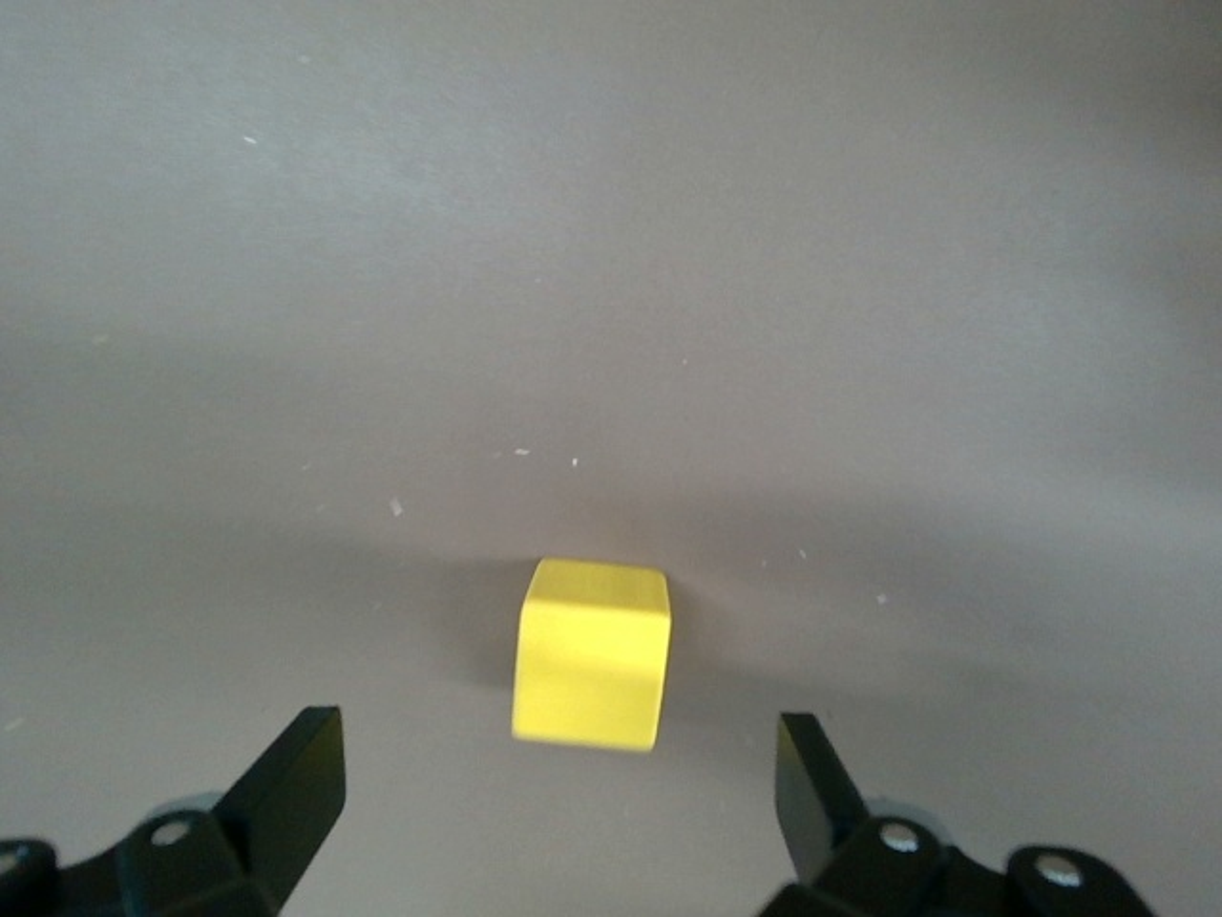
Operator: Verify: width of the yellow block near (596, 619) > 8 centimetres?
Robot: no
